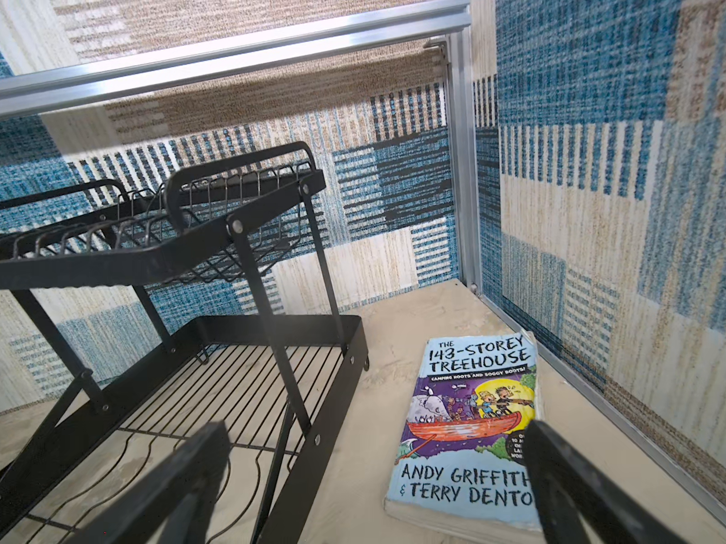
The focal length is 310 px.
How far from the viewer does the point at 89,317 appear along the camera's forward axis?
51.3cm

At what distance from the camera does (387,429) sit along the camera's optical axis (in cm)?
32.9

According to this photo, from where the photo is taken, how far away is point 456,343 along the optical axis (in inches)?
15.03

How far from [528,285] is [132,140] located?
1.956 ft

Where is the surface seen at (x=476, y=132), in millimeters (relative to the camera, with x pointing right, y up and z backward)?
(180, 206, -475)

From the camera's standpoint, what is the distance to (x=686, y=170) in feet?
0.703

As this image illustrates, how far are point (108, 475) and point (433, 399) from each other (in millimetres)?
366

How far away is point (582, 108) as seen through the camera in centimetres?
28.1

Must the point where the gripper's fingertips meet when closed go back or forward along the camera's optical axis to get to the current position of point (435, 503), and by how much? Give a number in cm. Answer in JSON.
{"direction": "forward", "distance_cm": 14.2}

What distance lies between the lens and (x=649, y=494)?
0.778 feet

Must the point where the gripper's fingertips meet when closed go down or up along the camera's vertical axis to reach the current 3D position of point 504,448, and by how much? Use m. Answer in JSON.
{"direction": "down", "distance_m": 0.091}

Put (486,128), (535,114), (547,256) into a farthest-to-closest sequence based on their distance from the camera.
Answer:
(486,128) → (547,256) → (535,114)

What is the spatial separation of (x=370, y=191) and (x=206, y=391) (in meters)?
0.378

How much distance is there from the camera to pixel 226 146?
464 millimetres

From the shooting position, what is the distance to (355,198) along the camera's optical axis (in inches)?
20.56

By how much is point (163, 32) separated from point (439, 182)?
17.33 inches

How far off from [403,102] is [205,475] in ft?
1.686

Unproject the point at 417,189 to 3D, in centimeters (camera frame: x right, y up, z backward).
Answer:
(9.6, 13.6, -53.3)

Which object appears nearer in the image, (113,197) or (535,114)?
(535,114)

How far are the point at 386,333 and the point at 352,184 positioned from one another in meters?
0.236

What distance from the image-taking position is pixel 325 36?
383mm

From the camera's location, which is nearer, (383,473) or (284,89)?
(383,473)

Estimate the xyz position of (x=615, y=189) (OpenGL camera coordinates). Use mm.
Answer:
(232, 70, -270)

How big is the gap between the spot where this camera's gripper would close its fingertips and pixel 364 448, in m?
0.251

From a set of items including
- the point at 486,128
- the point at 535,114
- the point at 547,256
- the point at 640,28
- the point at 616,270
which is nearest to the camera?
the point at 640,28

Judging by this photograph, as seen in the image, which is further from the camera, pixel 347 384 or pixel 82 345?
pixel 82 345

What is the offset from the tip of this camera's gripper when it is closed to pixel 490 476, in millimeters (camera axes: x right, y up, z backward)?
(99, -103, -148)
